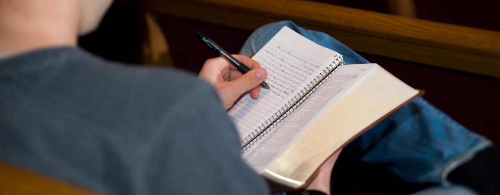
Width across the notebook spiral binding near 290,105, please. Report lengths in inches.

0.5 inches

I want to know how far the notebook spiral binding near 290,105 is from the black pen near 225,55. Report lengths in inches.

5.2 inches

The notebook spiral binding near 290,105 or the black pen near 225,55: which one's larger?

the notebook spiral binding

